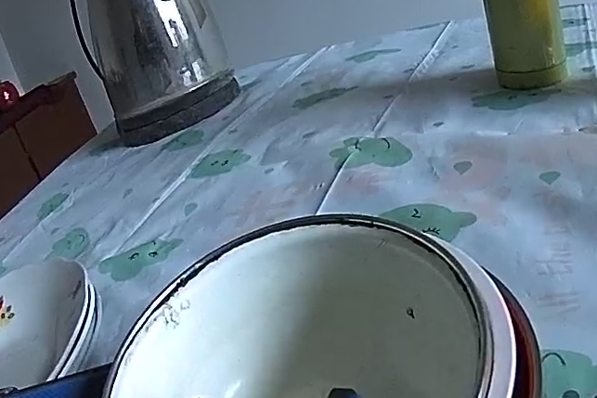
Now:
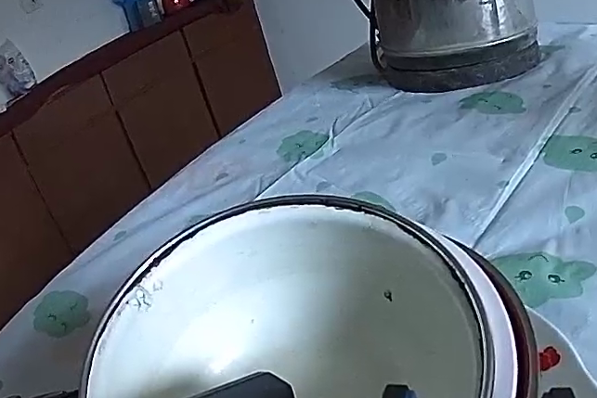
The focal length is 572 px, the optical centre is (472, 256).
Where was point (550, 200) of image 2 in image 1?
[179, 203]
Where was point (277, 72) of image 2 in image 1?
hidden
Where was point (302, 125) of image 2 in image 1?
[57, 190]
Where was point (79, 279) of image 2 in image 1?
out of view
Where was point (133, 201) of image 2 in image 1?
out of view
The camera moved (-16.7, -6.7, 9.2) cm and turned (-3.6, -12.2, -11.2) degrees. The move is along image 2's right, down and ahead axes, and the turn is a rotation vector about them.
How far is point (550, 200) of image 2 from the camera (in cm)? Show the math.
Match in image 1: (179, 203)
Lens distortion: too large to triangulate
Depth ≈ 33.2 cm
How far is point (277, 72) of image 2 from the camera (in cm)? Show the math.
Match in image 1: hidden, so can't triangulate
Depth ≈ 236.3 cm
